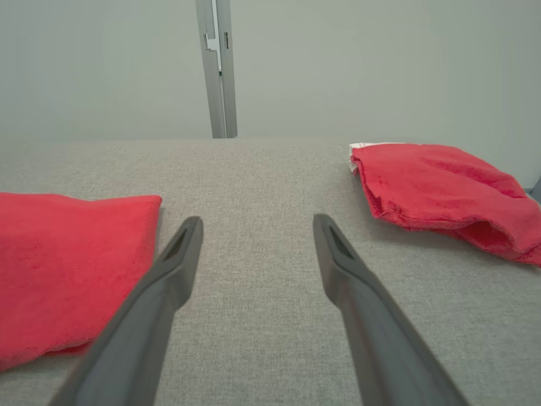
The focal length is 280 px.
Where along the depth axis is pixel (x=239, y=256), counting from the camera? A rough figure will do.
24 cm
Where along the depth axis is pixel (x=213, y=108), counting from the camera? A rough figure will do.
75 cm
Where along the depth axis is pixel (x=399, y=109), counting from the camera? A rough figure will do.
77 cm
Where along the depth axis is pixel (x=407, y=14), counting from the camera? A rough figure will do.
65 cm
